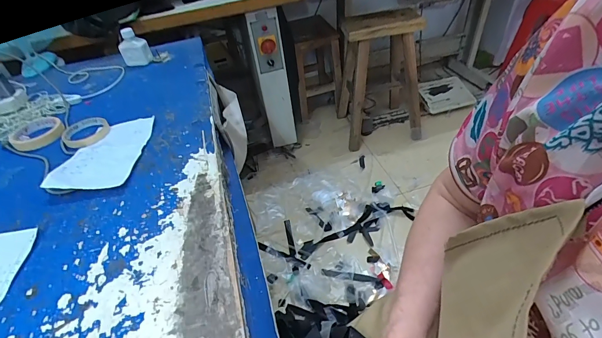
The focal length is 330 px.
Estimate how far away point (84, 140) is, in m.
0.646
